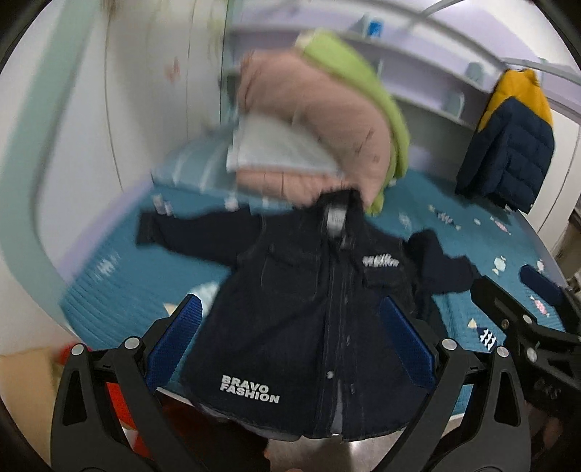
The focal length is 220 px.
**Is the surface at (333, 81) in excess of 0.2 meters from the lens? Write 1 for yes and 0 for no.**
1

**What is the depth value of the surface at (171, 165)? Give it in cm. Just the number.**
61.5

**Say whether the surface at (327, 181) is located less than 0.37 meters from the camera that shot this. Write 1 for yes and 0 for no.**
0

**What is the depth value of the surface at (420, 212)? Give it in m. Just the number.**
0.729

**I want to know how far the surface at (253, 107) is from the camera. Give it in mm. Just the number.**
587

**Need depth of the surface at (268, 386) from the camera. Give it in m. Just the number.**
0.276

